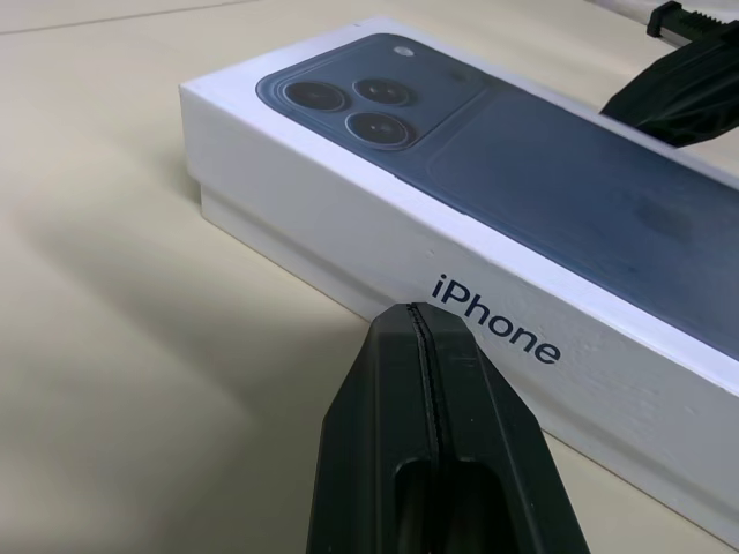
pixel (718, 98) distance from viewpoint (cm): 15.3
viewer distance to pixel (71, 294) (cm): 10.1
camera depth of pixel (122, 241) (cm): 11.4
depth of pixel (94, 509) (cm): 7.5
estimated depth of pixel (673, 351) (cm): 8.0
